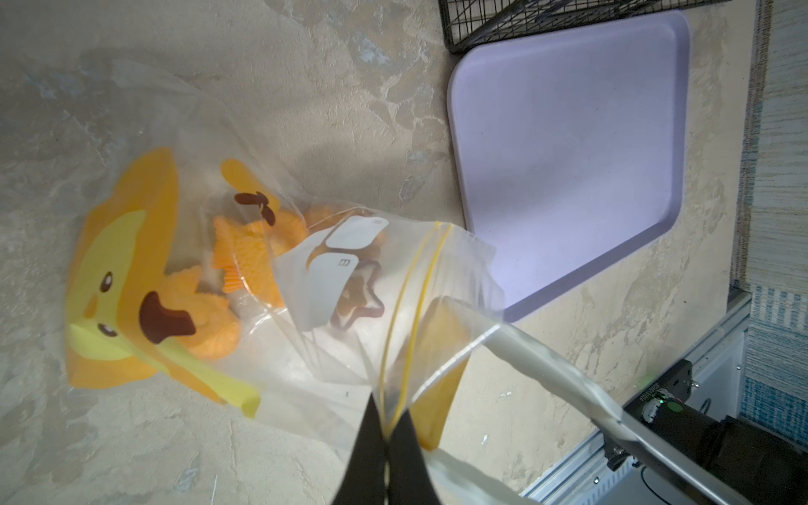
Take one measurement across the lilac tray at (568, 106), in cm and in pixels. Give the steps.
Real size ≈ 22.6 cm
Edge pixels: (560, 31), (604, 269)
Size in pixels = √((604 − 560)² + (269 − 31)²) = 242 px
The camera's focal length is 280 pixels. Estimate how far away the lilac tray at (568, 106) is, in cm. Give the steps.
Distance = focal length × real size / size in pixels = 280 × 22.6 / 242 = 26.1 cm
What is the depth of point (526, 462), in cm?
32.6
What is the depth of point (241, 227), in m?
0.168
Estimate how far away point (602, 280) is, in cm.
32.2
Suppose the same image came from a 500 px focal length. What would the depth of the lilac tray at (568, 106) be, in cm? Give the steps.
Distance = focal length × real size / size in pixels = 500 × 22.6 / 242 = 46.7 cm
